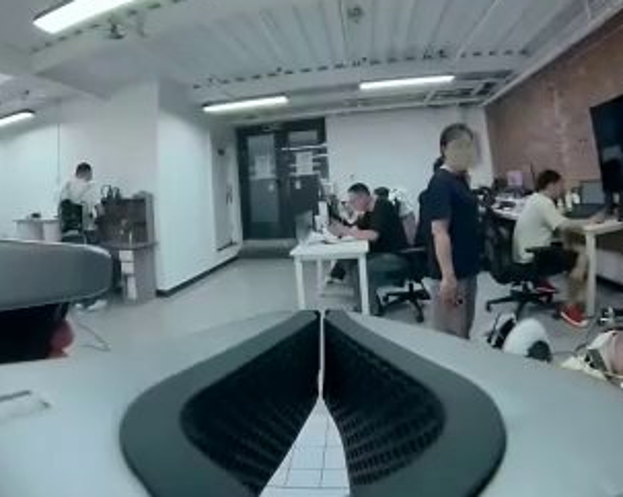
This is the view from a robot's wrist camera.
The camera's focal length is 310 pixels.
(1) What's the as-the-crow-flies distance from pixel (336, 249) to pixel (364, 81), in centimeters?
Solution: roughly 229.9 cm
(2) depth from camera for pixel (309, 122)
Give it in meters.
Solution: The camera is 4.752 m from pixel (309, 122).
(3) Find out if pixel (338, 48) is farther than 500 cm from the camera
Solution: No.
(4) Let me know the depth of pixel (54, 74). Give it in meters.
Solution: 2.643 m.
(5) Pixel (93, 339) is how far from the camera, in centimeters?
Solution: About 255.7 cm.
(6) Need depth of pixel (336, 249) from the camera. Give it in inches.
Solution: Its depth is about 96.5 in.
